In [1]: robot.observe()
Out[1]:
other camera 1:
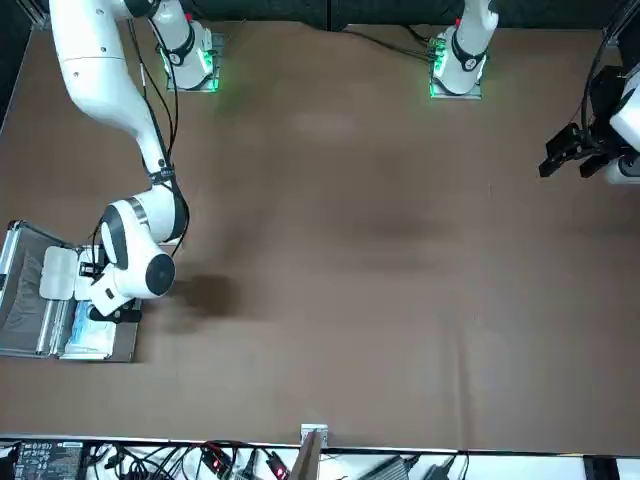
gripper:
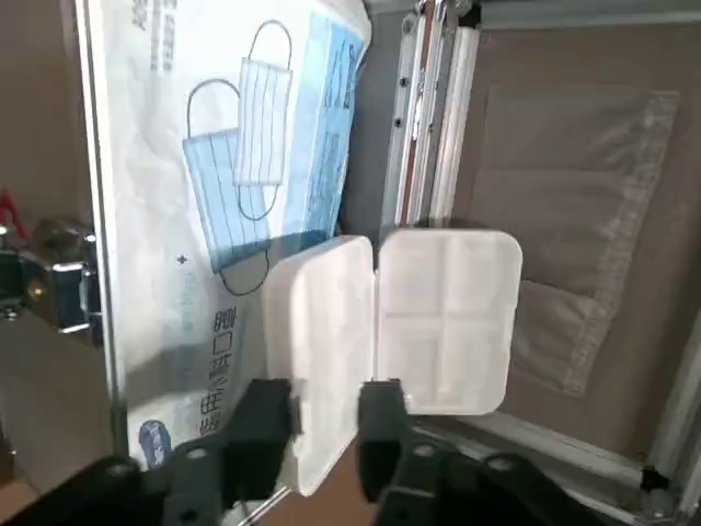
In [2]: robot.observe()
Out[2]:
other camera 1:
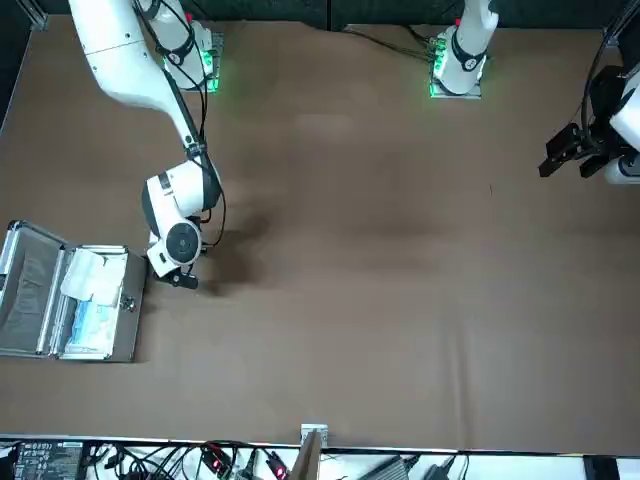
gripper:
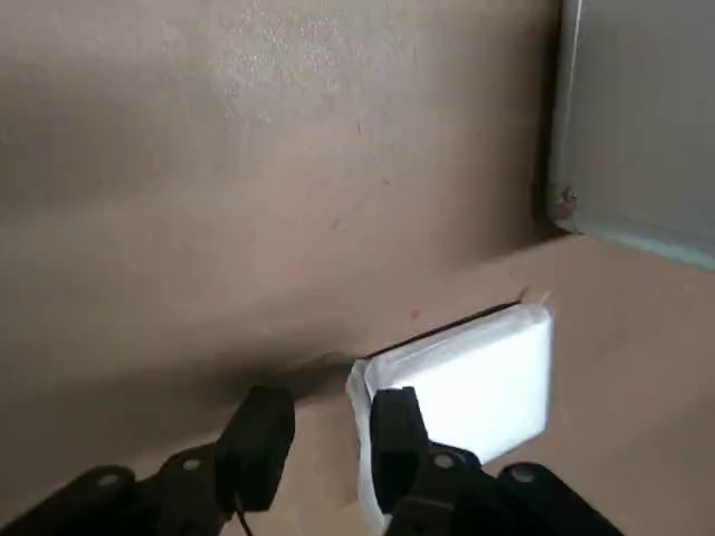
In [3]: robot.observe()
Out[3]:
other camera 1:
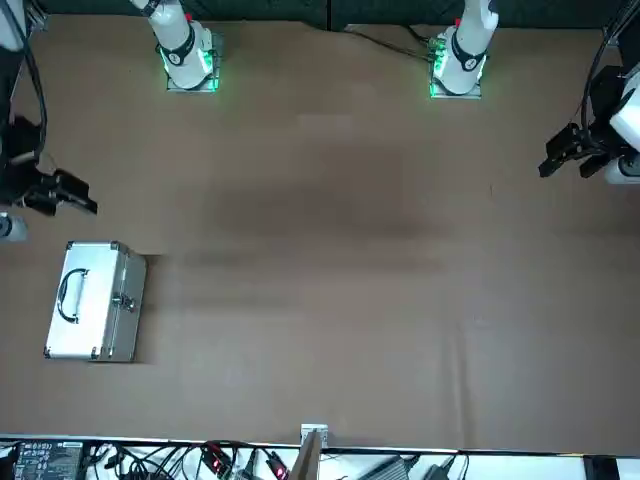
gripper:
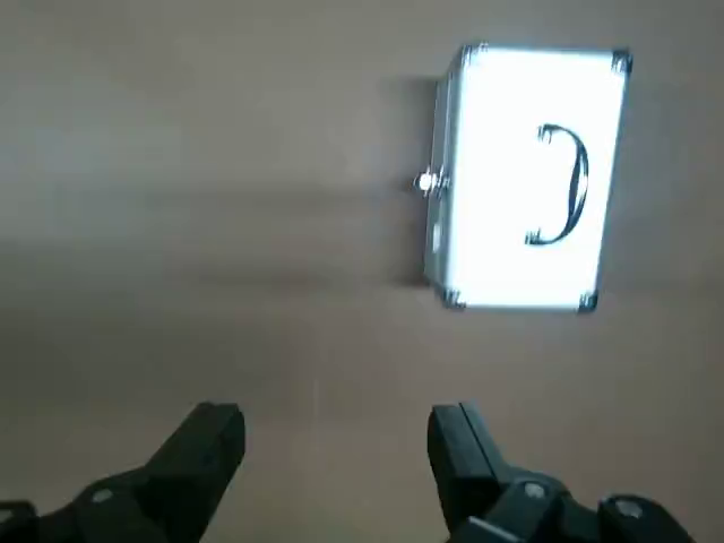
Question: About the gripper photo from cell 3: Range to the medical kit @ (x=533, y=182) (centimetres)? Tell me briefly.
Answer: Approximately 44.1 centimetres.

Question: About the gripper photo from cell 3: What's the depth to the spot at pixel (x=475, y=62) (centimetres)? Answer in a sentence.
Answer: I'd estimate 41.4 centimetres.

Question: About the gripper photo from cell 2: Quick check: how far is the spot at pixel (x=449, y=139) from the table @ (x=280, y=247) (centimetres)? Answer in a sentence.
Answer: I get 8.0 centimetres.

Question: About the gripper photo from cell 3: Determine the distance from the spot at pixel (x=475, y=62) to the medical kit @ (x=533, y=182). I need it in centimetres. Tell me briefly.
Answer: Somewhere around 12.9 centimetres.

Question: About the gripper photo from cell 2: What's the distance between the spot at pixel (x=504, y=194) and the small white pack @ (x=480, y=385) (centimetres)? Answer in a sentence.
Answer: I get 8.8 centimetres.

